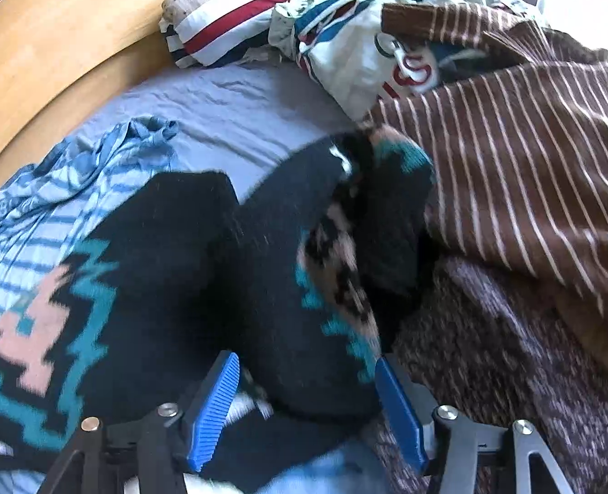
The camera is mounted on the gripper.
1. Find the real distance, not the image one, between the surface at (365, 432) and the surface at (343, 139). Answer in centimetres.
22.1cm.
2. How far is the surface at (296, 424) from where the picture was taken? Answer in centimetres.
17.7cm.
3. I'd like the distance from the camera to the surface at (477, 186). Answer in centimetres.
15.6cm.
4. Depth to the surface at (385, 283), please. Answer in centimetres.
18.6cm.
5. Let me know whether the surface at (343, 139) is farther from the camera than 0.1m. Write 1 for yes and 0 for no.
1
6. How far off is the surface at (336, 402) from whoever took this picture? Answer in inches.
7.0in.
